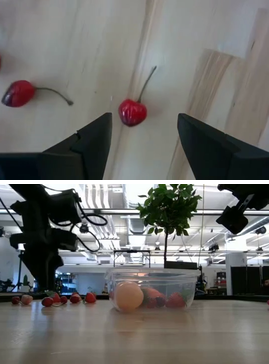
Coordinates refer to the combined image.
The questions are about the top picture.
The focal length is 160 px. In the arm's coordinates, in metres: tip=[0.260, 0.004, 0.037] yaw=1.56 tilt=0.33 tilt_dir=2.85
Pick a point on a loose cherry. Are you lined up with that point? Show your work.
Loose cherry: pixel (133, 112)
Where the gripper would land: (140, 113)
Error right in the image ≈ -0.006 m
Error up in the image ≈ 0.001 m
Image right, in the arm's axes = (cos(yaw), sin(yaw)) = (cos(1.56), sin(1.56)) = (0.011, 1.000)
Image up, in the arm's axes = (-sin(yaw), cos(yaw)) = (-1.000, 0.011)
Move = error right × image right + error up × image up = -0.006 × (0.011, 1.000) + 0.001 × (-1.000, 0.011) = (-0.001, -0.006) m
Goal = tip + move = (0.260, 0.004) + (-0.001, -0.006) = (0.259, -0.002) m
Length of the move = √((-0.001)² + (-0.006)²) = 0.006 m
Lined up (within 0.02 m)? 0.006 < 0.02, so yes
